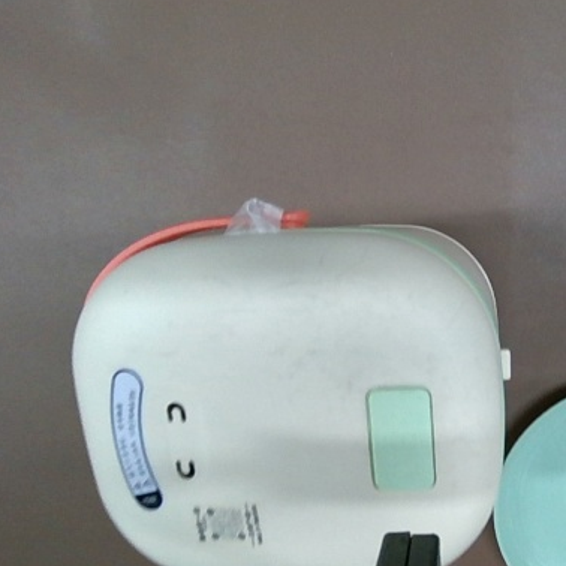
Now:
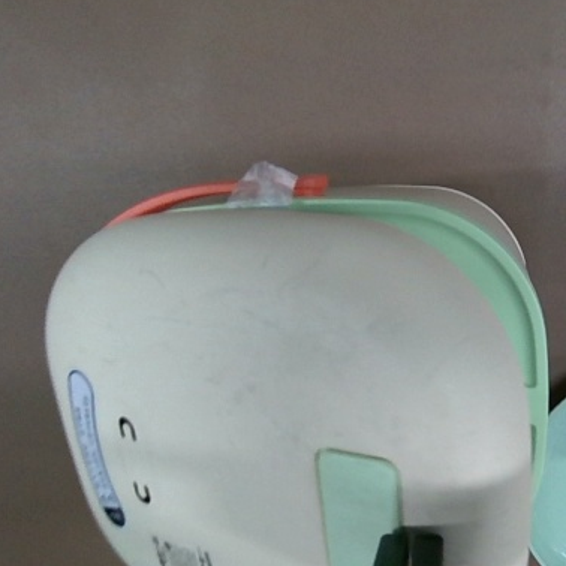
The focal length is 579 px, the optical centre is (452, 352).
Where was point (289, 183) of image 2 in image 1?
[277, 216]
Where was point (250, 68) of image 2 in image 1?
[248, 126]
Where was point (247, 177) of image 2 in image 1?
[240, 212]
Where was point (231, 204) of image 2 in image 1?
[225, 234]
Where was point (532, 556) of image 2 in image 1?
out of view
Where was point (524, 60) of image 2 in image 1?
[489, 116]
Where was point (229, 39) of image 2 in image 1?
[230, 102]
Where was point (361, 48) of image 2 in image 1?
[346, 108]
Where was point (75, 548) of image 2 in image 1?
out of view
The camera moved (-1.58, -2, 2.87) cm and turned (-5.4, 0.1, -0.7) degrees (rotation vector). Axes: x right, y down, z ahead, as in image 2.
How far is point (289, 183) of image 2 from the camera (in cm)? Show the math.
In image 1: (277, 216)
Lens distortion: small
Corrected for the turn = (277, 216) rotated by (5.4, -0.1, 0.7) degrees = (273, 155)
Disparity in y = 155 - 183 = -28 px
Pixels from centre = 155 - 352 = -197 px
Depth = (focal length * move down - pixels from centre * move ahead) / disparity = (579 * (-2) - (-197) * 2.87) / (-28) = (-1158 - (-565.39)) / (-28) = -592.61 / (-28) = 21.2 cm
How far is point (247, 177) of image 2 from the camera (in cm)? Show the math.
In image 1: (240, 212)
Lens distortion: small
Corrected for the turn = (240, 212) rotated by (5.4, -0.1, 0.7) degrees = (235, 150)
Disparity in y = 150 - 177 = -27 px
Pixels from centre = 150 - 352 = -202 px
Depth = (focal length * move down - pixels from centre * move ahead) / disparity = (579 * (-2) - (-202) * 2.87) / (-27) = (-1158 - (-579.74)) / (-27) = -578.26 / (-27) = 21.4 cm
